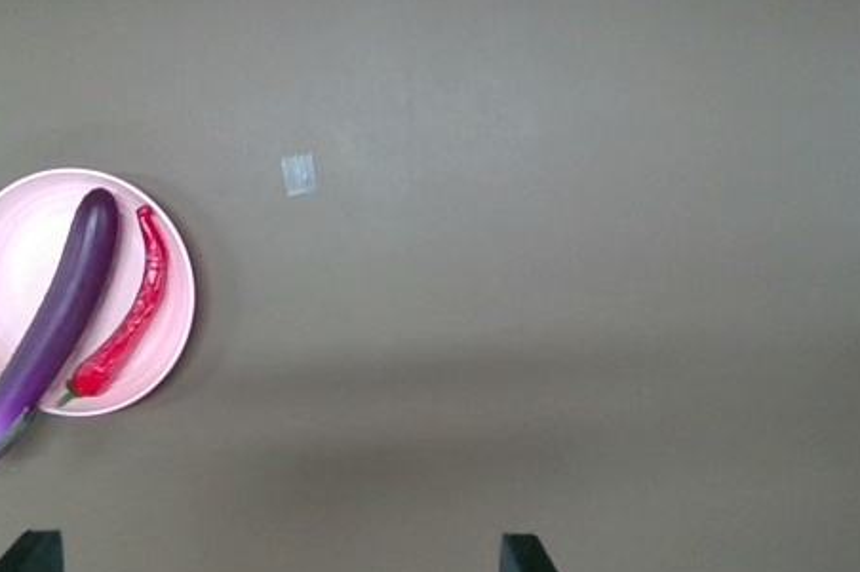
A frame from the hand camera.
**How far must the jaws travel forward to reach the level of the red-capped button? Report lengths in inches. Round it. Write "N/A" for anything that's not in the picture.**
N/A

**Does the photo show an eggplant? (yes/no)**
yes

